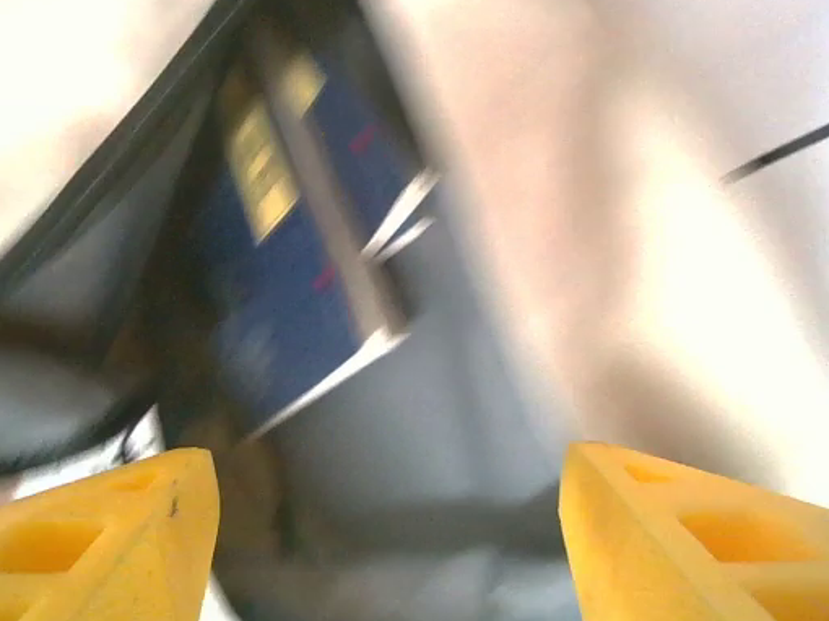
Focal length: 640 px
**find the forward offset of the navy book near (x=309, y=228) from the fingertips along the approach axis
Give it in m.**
0.205

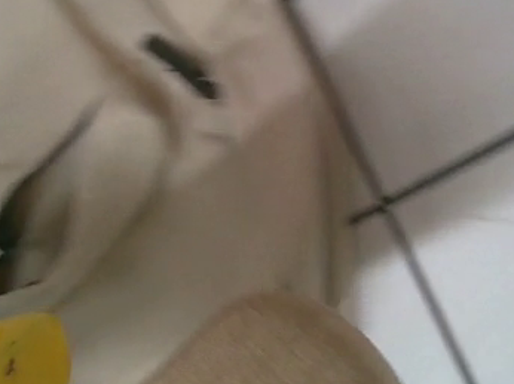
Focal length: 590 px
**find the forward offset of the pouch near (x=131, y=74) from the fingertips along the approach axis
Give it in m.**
0.195

